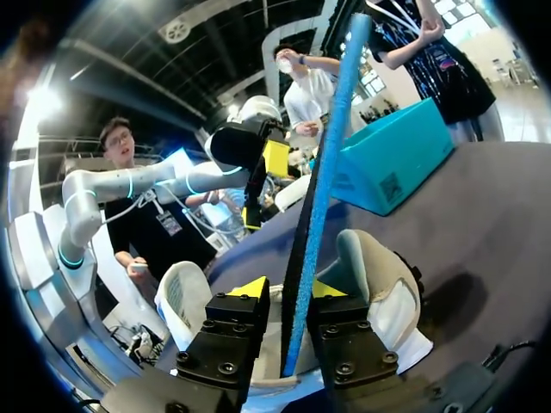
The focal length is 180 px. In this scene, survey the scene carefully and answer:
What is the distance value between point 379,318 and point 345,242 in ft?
0.18

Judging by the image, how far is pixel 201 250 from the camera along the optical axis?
853 mm

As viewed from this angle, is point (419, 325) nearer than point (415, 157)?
Yes

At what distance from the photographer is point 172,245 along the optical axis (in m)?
0.73

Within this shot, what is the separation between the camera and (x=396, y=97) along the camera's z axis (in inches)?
161.74

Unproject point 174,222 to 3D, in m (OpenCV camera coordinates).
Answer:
(-0.567, 0.054, 0.778)

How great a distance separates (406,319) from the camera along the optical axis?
0.252 ft

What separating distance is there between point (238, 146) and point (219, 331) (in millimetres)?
257

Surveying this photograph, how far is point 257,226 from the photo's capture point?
23.9 cm

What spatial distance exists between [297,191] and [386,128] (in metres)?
1.37

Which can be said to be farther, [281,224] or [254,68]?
[254,68]

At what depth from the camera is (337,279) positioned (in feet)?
0.38

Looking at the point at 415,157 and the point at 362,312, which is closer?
the point at 362,312

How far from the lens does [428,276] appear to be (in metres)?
0.14

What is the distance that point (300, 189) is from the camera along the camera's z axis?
1.64 m

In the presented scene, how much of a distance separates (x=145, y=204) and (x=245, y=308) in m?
0.90

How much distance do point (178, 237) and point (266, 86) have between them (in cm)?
654.1

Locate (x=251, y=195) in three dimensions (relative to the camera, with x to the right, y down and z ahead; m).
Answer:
(-0.056, -0.025, 0.277)

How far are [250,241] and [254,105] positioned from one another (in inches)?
22.83

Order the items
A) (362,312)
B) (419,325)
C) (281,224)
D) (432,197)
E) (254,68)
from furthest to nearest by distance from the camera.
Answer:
(254,68) → (281,224) → (432,197) → (419,325) → (362,312)

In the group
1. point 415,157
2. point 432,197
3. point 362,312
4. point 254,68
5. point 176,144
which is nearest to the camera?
point 362,312

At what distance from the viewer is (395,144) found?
10.83 inches

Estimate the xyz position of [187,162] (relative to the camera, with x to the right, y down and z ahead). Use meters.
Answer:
(-1.093, -0.537, 1.703)
